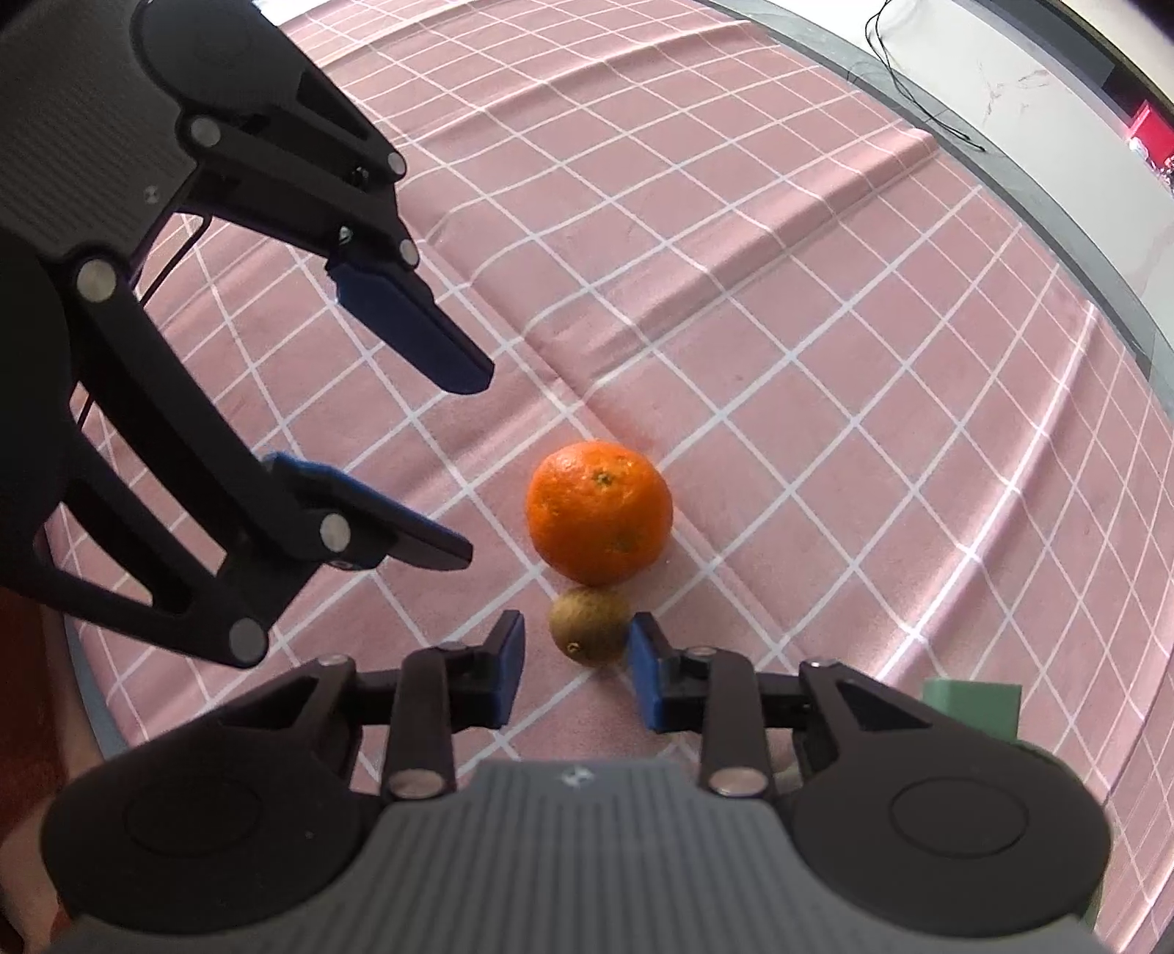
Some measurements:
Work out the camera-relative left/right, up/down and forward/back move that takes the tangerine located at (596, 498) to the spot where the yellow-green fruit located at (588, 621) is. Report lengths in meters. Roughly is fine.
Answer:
left by 0.00 m, down by 0.04 m, forward by 0.00 m
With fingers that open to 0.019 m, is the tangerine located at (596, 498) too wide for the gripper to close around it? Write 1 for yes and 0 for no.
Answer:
1
